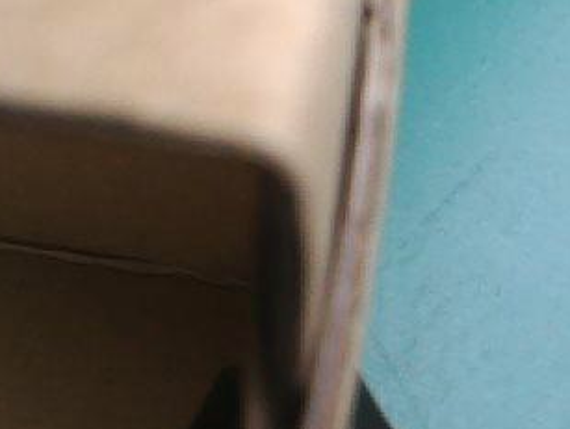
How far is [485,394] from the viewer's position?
0.233m

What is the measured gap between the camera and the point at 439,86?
27.6cm

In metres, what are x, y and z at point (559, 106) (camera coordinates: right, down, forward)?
(0.082, -0.032, 0.274)

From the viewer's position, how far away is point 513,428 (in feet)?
0.751

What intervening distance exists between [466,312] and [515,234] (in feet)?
0.091

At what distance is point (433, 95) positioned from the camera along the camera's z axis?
274 millimetres

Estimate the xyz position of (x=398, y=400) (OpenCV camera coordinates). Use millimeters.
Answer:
(28, 46, 231)

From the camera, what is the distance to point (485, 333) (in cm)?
24.0

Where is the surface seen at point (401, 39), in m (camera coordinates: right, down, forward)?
(0.036, -0.053, 0.278)

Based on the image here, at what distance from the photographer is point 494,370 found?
0.235 metres

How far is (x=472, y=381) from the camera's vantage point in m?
0.234

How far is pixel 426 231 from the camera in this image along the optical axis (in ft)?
0.830

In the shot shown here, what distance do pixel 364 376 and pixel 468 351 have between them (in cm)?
2.8

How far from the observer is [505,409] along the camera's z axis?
231 millimetres
